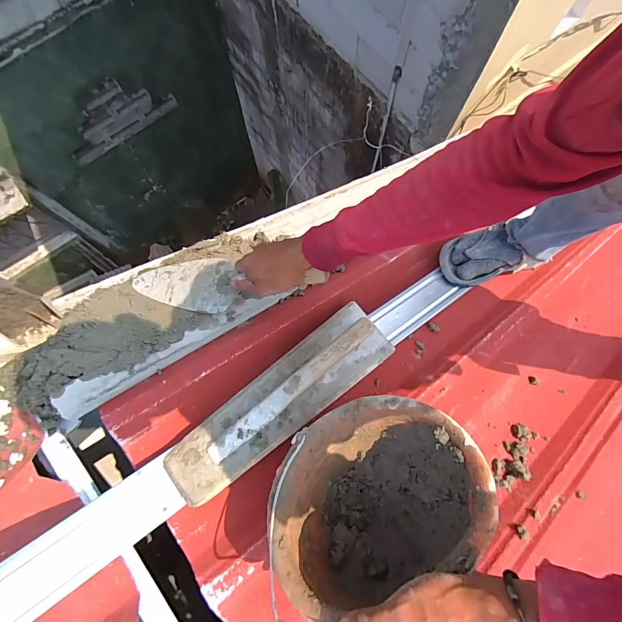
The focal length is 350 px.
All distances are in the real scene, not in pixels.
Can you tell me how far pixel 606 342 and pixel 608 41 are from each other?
2.734ft

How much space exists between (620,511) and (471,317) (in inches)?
17.93

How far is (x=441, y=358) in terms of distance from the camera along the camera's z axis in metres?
0.70

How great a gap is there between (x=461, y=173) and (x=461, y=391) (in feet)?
1.66

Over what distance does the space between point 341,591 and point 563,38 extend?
2.54 meters

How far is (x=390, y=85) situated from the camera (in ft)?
6.59

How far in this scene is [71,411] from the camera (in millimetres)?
473

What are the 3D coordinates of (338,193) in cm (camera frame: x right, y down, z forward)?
(5.8, -24.6, 73.4)

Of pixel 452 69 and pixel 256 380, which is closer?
pixel 256 380

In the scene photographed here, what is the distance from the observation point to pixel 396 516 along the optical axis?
48.7 cm

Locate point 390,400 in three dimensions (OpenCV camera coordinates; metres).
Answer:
(0.113, 0.126, 0.496)

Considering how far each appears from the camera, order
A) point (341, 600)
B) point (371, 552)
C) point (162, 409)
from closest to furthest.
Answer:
point (341, 600), point (371, 552), point (162, 409)

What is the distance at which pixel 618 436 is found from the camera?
74.5 centimetres

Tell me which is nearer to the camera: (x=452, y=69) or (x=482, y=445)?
(x=482, y=445)

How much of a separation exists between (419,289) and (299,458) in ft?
1.35

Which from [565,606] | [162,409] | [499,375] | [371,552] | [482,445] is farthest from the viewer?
[499,375]

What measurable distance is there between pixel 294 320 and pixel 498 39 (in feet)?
5.18

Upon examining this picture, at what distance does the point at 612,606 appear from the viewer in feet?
0.82

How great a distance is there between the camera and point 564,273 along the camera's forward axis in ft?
2.76

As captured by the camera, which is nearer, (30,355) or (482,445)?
(30,355)

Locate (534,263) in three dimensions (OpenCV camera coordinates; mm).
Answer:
(470, -100, 742)

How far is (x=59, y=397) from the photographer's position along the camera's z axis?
1.543ft

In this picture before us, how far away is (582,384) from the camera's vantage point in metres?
0.76
